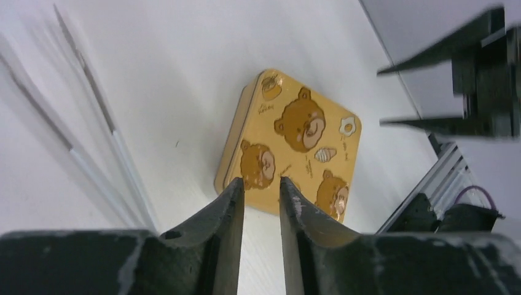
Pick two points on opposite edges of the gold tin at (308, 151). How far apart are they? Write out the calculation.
Physical span ≈ 19.0 cm
Edge pixels: (231, 129), (353, 165)
Span in pixels = √((353 - 231)² + (165 - 129)²) = 127 px
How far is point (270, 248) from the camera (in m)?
0.380
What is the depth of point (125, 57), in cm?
33.4
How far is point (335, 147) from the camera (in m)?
0.390
